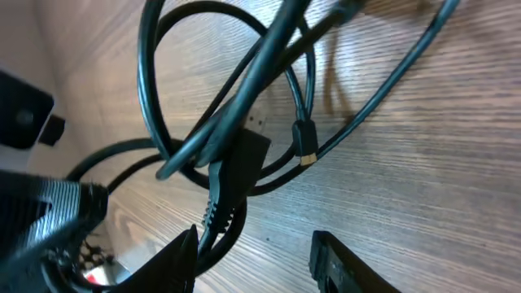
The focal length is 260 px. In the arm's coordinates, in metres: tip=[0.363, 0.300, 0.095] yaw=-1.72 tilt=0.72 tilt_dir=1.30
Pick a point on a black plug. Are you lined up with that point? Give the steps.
Black plug: pixel (234, 175)
Going straight down, the gripper lands at: (366, 158)
Error right in the picture ≈ -0.013 m
Error up in the picture ≈ 0.022 m, ignoring height (the point only appears below the landing spot because of the viewpoint)
Picture right, in the arm's axes = (cos(yaw), sin(yaw)) = (cos(-1.72), sin(-1.72)) = (-0.149, -0.989)
Picture up, in the arm's axes = (-sin(yaw), cos(yaw)) = (0.989, -0.149)
Move = error right × picture right + error up × picture up = -0.013 × (-0.149, -0.989) + 0.022 × (0.989, -0.149) = (0.024, 0.010) m
Target = tip + move = (0.363, 0.300) + (0.024, 0.010) = (0.387, 0.310) m
Length of the move = √(0.024² + 0.010²) = 0.026 m
Lined up (within 0.02 m)? 0.026 ≥ 0.02, so no
